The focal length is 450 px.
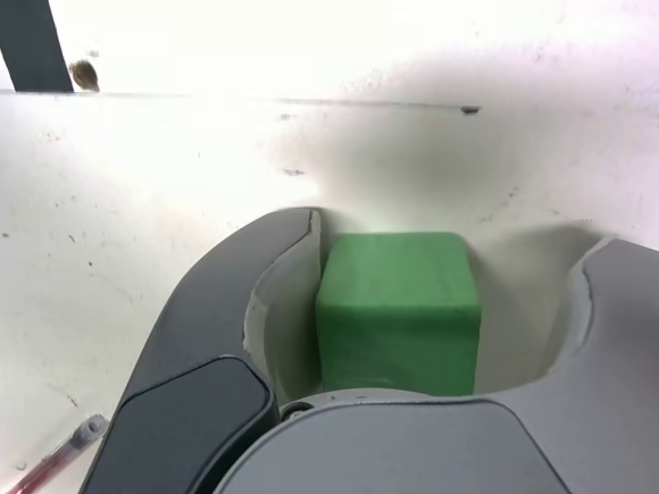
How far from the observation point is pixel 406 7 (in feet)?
0.366

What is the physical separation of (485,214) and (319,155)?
0.052 meters

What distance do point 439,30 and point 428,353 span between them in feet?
0.267

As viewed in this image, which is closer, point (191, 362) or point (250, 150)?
point (191, 362)

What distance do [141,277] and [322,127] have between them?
0.088m

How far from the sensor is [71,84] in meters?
0.131

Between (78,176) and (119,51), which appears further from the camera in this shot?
(78,176)

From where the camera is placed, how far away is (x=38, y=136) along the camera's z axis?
0.140m

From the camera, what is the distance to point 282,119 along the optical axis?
128mm

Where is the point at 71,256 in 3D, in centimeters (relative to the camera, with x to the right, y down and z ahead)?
(-9.6, 0.3, 16.1)

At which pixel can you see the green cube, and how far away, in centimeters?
(399, 311), 10.9 centimeters

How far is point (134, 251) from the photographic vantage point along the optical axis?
156mm

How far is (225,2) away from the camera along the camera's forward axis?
116mm

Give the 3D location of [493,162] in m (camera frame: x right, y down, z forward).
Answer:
(0.046, -0.024, 0.127)

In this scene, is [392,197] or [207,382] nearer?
[207,382]

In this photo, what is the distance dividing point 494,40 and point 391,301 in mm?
70

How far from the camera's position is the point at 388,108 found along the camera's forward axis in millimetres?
123

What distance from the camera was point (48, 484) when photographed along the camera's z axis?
0.235 metres
